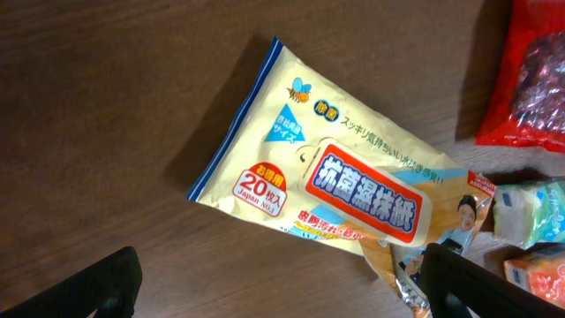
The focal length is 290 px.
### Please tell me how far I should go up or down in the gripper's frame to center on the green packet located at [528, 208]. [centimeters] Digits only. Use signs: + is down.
6.8

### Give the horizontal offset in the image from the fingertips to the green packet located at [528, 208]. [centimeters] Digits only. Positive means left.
-20.5

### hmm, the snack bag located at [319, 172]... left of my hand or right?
right

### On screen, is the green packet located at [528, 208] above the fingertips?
yes

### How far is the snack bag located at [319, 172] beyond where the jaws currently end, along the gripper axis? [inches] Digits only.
4.7

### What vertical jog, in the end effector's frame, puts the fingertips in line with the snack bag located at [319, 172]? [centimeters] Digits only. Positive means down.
3.2

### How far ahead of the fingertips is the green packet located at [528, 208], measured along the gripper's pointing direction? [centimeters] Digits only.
12.4

